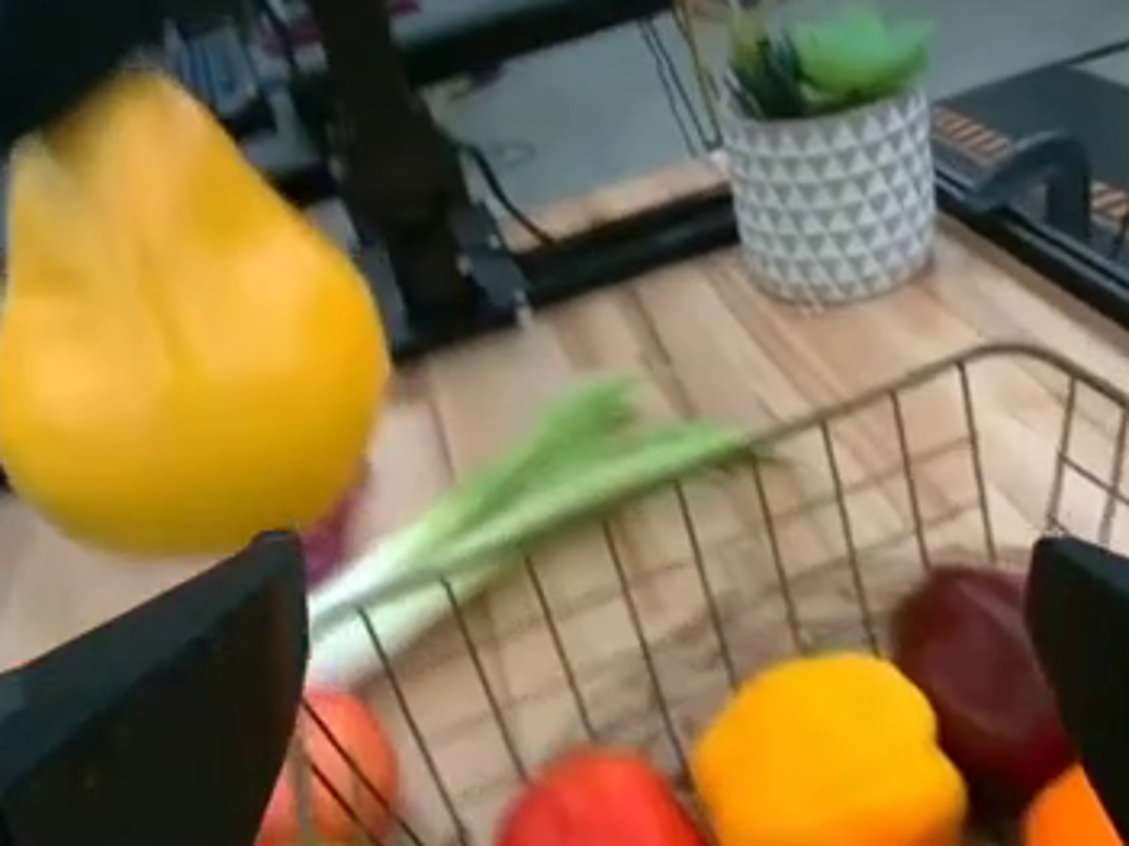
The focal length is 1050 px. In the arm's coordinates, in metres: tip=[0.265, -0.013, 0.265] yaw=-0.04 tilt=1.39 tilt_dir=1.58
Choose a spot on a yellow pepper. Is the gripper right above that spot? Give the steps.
Yellow pepper: pixel (834, 757)
Spot straight below the gripper: below the picture
Error right in the picture: about 0.020 m
Error up in the picture: about 0.133 m
Picture right, in the arm's axes = (cos(yaw), sin(yaw)) = (cos(-0.04), sin(-0.04)) = (0.999, -0.040)
Picture up, in the arm's axes = (-sin(yaw), cos(yaw)) = (0.040, 0.999)
Move = error right * picture right + error up * picture up = 0.020 * (0.999, -0.040) + 0.133 * (0.040, 0.999) = (0.025, 0.132) m
Target = tip + move = (0.265, -0.013) + (0.025, 0.132) = (0.290, 0.119) m
Distance to move = sqrt(0.025^2 + 0.132^2) = 0.134 m
Lined up (within 0.02 m)? 0.134 >= 0.02, so no
